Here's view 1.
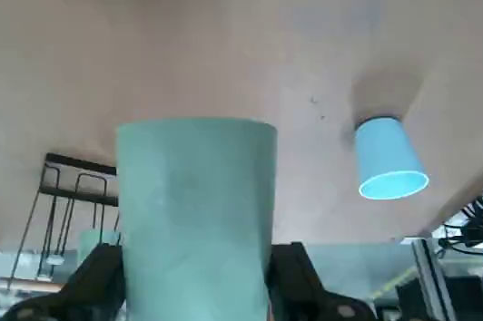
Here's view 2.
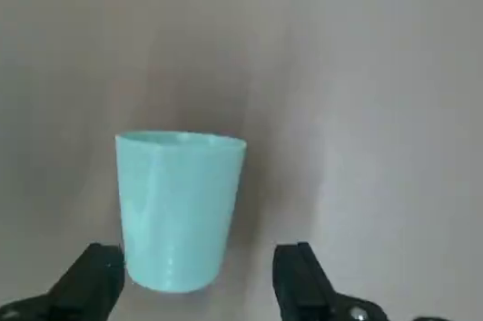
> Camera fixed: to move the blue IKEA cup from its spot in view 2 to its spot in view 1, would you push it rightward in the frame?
yes
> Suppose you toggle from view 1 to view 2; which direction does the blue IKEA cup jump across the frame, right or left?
left
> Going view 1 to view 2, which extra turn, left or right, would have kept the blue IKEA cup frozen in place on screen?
left
